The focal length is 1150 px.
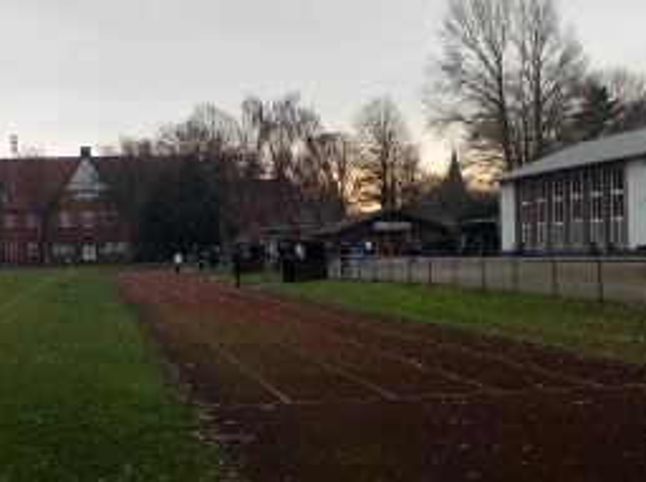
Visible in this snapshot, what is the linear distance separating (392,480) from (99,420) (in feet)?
14.5

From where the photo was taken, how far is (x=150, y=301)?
145 ft

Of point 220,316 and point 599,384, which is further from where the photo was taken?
point 220,316

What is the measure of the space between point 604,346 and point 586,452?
10.1 meters

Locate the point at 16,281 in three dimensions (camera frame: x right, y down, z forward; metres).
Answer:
(-18.15, 2.39, 66.80)

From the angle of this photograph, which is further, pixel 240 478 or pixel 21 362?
pixel 21 362

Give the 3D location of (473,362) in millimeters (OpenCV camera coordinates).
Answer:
(2534, 2077, 19909)

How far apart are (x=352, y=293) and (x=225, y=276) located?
27.7 metres

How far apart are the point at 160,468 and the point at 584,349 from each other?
39.5ft

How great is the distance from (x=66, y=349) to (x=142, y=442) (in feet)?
34.2

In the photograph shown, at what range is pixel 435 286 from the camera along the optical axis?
138 feet

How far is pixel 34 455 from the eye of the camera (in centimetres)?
1095

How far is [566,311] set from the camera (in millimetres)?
27604

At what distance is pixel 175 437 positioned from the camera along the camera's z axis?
12.4 meters

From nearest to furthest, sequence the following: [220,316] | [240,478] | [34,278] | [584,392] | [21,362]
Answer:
[240,478]
[584,392]
[21,362]
[220,316]
[34,278]

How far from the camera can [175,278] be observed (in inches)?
2769

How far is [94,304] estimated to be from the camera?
41.8m

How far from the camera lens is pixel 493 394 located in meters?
15.7

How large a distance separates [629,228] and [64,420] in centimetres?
6130

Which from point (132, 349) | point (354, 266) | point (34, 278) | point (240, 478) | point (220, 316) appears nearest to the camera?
point (240, 478)

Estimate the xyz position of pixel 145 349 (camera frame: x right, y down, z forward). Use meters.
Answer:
(-3.68, 2.25, 23.50)

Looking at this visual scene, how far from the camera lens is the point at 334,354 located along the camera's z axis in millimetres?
21984

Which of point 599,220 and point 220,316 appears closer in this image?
point 220,316
